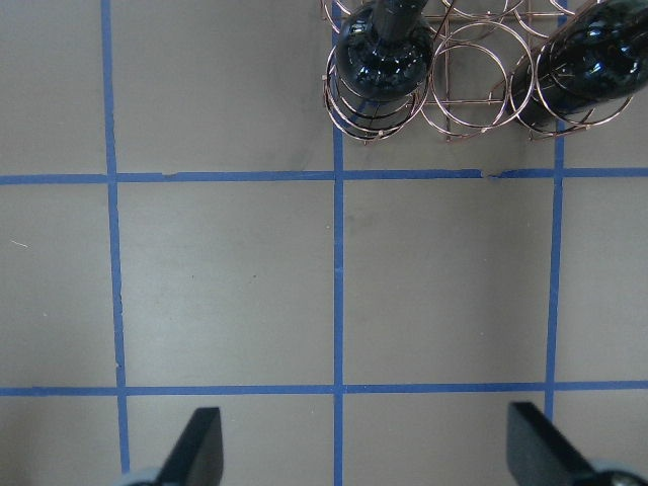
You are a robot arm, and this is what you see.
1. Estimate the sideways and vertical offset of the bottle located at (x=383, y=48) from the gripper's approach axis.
right 2.6 centimetres, up 17.1 centimetres
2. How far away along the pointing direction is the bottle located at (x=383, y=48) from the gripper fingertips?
17.7 centimetres
